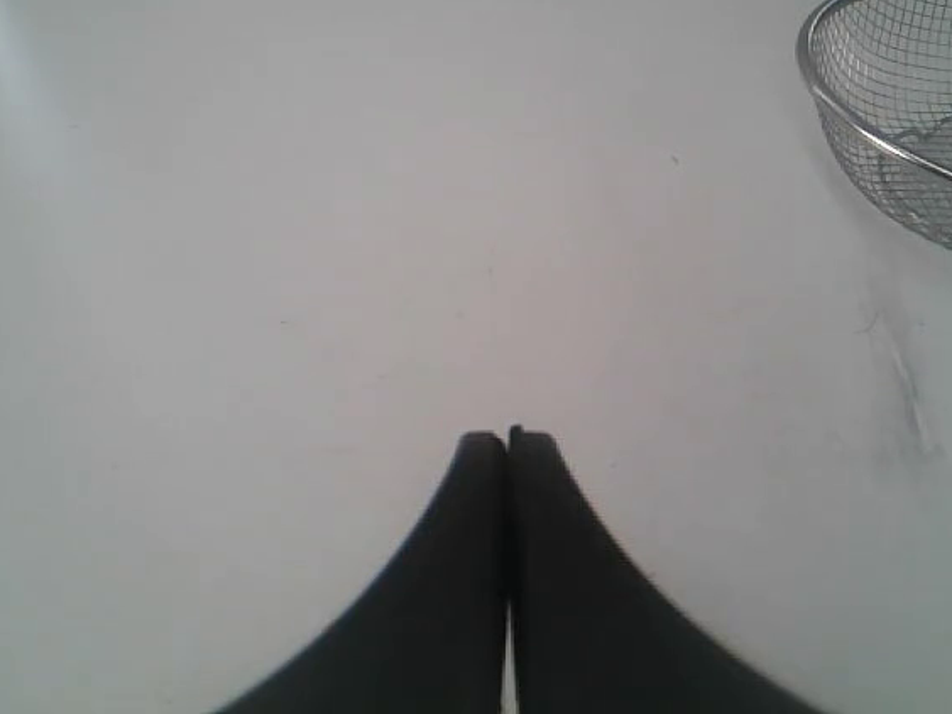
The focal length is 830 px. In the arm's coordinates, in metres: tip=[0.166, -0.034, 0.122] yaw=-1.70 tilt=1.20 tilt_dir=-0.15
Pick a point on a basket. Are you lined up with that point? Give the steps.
Basket: at (920, 63)
Spot straight below the gripper: below the picture
Gap right in the picture ≈ 0.225 m
Gap up in the picture ≈ 0.329 m
Picture right, in the arm's axes = (cos(yaw), sin(yaw)) = (cos(-1.70), sin(-1.70)) = (-0.129, -0.992)
Picture up, in the arm's axes = (-sin(yaw), cos(yaw)) = (0.992, -0.129)
Move = gap right × picture right + gap up × picture up = 0.225 × (-0.129, -0.992) + 0.329 × (0.992, -0.129) = (0.297, -0.266) m
Goal = tip + move = (0.166, -0.034) + (0.297, -0.266) = (0.463, -0.300) m
Distance to move = √(0.297² + (-0.266)²) = 0.399 m
Lined up (within 0.02 m)? 0.399 ≥ 0.02, so no
